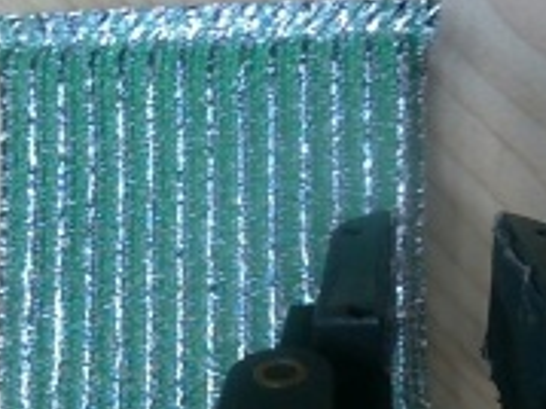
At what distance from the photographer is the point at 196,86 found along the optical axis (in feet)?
0.48

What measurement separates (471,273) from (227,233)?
0.05 m

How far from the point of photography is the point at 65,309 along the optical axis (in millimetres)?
150

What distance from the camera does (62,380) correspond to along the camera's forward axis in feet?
0.46

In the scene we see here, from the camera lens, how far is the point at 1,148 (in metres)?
0.16

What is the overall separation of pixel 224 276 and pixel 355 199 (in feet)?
0.10

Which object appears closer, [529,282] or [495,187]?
[529,282]

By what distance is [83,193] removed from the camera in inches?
5.95

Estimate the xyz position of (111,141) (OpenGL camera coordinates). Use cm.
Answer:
(-3.4, 1.3, -15.0)

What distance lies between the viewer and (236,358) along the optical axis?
129 mm

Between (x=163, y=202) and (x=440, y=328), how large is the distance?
0.212 feet

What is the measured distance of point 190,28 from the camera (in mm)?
147

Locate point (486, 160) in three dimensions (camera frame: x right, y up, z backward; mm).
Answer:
(45, 9, -135)

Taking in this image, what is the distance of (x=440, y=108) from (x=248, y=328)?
0.06 meters

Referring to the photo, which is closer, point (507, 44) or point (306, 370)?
point (306, 370)

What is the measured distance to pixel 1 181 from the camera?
0.16 m

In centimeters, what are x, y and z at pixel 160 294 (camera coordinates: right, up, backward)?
(-2.3, -1.9, -14.2)

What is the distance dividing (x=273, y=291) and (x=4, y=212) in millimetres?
66

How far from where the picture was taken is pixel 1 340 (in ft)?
0.50

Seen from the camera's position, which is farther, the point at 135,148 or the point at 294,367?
the point at 135,148
